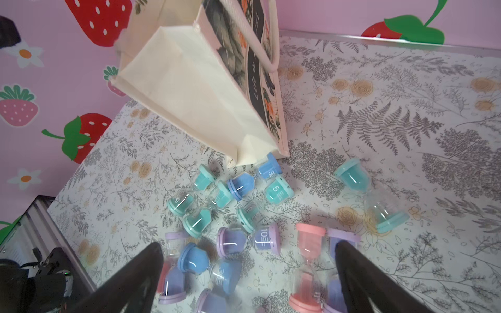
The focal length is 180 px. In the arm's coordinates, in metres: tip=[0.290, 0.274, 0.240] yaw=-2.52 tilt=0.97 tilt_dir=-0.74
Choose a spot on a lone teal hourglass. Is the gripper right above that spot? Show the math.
Lone teal hourglass: at (371, 195)
Where the gripper would land: (286, 251)
Gap right in the picture ≈ 0.142 m
Gap up in the picture ≈ 0.077 m
Picture right, in the arm's axes = (cos(yaw), sin(yaw)) = (cos(-2.52), sin(-2.52)) = (-0.813, -0.582)
Picture up, in the arm's axes = (-sin(yaw), cos(yaw)) = (0.582, -0.813)
Move = gap right × picture right + gap up × picture up = 0.142 × (-0.813, -0.582) + 0.077 × (0.582, -0.813) = (-0.071, -0.145) m
New position = tip + move = (0.290, 0.274) + (-0.071, -0.145) = (0.219, 0.129) m
Distance to move = √((-0.071)² + (-0.145)²) = 0.161 m
Lined up (within 0.02 m)? 0.161 ≥ 0.02, so no
